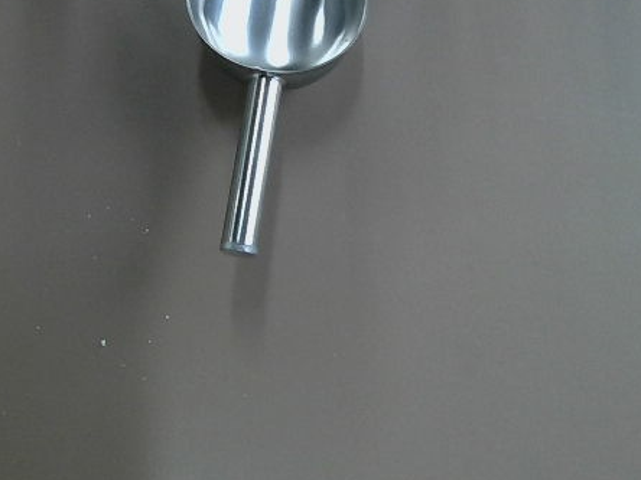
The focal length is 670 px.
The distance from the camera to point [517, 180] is 0.393 meters.
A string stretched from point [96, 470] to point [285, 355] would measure 0.118 meters.
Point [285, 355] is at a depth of 0.373 meters.
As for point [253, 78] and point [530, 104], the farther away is point [530, 104].
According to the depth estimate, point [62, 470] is 0.357 meters from the camera.
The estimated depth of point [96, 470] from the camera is 0.359 meters.
